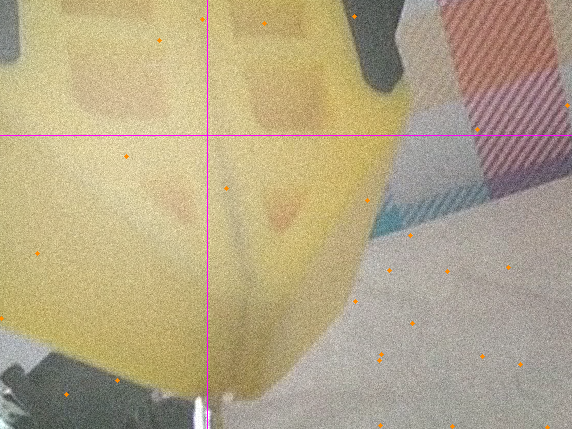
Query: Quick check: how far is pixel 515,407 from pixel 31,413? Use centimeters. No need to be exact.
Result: 29
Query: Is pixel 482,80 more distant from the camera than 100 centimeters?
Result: Nope.
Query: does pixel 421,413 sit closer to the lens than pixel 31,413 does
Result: Nope.
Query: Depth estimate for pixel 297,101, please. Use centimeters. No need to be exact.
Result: 10
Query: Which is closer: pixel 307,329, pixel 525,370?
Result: pixel 307,329
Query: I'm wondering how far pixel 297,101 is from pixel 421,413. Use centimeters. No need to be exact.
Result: 46
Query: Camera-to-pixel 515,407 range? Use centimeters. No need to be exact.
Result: 50
